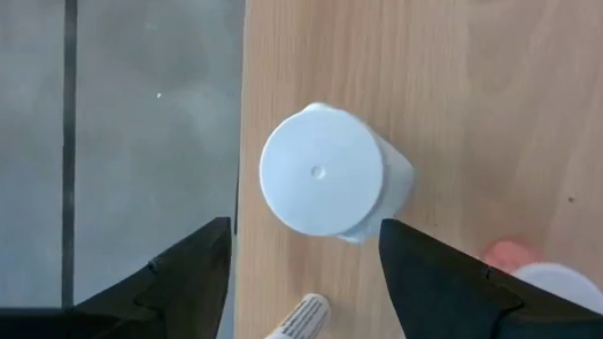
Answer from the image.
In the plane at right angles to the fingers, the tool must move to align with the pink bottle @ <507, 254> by 9.0 cm right and 3.4 cm down.
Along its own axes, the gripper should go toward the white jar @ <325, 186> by 0.4 cm right and 1.3 cm up.
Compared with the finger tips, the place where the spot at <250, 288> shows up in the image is lower.
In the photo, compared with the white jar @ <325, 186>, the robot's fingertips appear lower.
